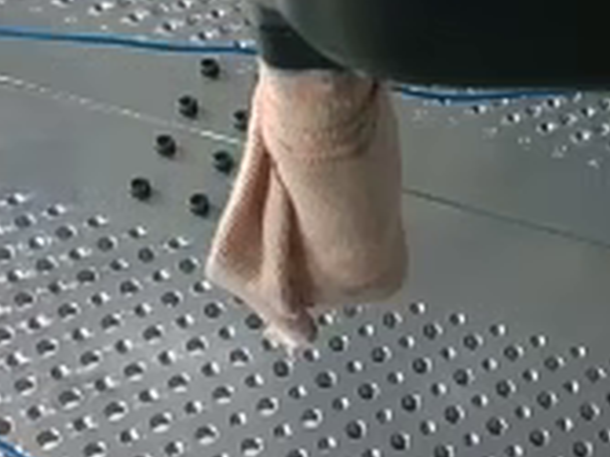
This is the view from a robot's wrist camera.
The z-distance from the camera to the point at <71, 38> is 24.3 inches.
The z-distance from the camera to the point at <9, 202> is 22.2 inches.
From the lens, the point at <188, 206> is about 22.1 inches away.
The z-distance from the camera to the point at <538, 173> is 23.0 inches.
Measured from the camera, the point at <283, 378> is 20.0 inches away.
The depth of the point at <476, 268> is 21.5 inches.
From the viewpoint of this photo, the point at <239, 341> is 20.4 inches away.
